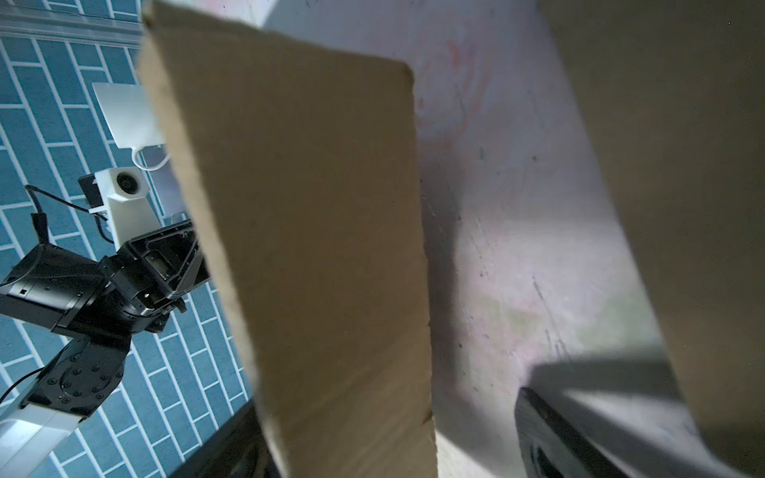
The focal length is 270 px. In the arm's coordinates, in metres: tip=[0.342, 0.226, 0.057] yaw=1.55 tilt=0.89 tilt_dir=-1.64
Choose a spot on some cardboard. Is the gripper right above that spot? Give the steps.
Cardboard: pixel (665, 63)
Going straight down, the gripper lands at: (460, 346)
Gap right in the picture ≈ 0.037 m
Gap up in the picture ≈ 0.095 m
Picture right, in the arm's axes = (cos(yaw), sin(yaw)) = (cos(1.55), sin(1.55)) = (0.021, 1.000)
Picture up, in the arm's axes = (-sin(yaw), cos(yaw)) = (-1.000, 0.021)
Move = gap right × picture right + gap up × picture up = 0.037 × (0.021, 1.000) + 0.095 × (-1.000, 0.021) = (-0.094, 0.039) m
New position = tip + move = (0.342, 0.226) + (-0.094, 0.039) = (0.248, 0.265) m
Length of the move = √((-0.094)² + 0.039²) = 0.102 m
Lined up (within 0.02 m)? 0.102 ≥ 0.02, so no
